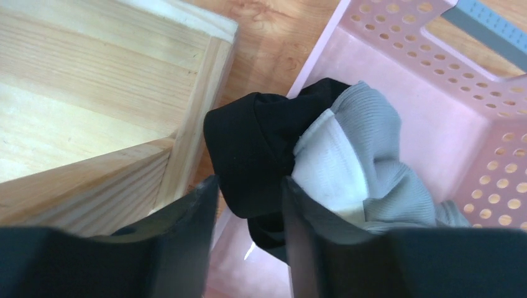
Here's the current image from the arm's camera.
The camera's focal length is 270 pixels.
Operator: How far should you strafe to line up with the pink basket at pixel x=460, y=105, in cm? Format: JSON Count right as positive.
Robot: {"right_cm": 19.7}
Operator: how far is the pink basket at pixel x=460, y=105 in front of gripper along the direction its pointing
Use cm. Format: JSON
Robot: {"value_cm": 11.5}
